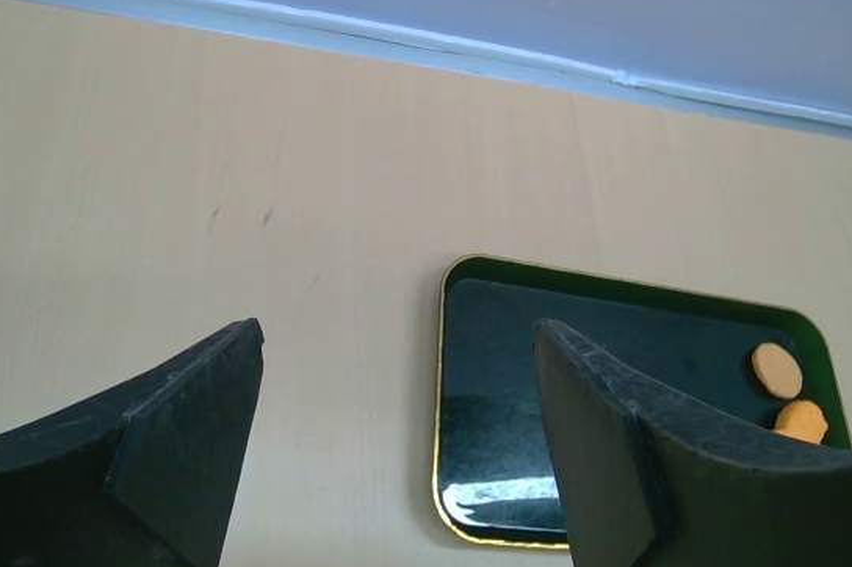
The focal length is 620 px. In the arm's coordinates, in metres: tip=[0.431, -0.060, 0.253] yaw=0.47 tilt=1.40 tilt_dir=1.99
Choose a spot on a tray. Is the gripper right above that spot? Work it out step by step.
Tray: at (689, 340)
Going straight down, the gripper lands at: (304, 485)
Gap right in the picture: about 0.278 m
Gap up in the picture: about 0.112 m
Picture right, in the arm's axes = (cos(yaw), sin(yaw)) = (cos(0.47), sin(0.47)) = (0.892, 0.453)
Picture up, in the arm's axes = (-sin(yaw), cos(yaw)) = (-0.453, 0.892)
Move = gap right * picture right + gap up * picture up = 0.278 * (0.892, 0.453) + 0.112 * (-0.453, 0.892) = (0.197, 0.226) m
Target = tip + move = (0.431, -0.060) + (0.197, 0.226) = (0.628, 0.166) m
Length of the move = sqrt(0.197^2 + 0.226^2) = 0.300 m
Lined up (within 0.02 m)? 0.300 >= 0.02, so no
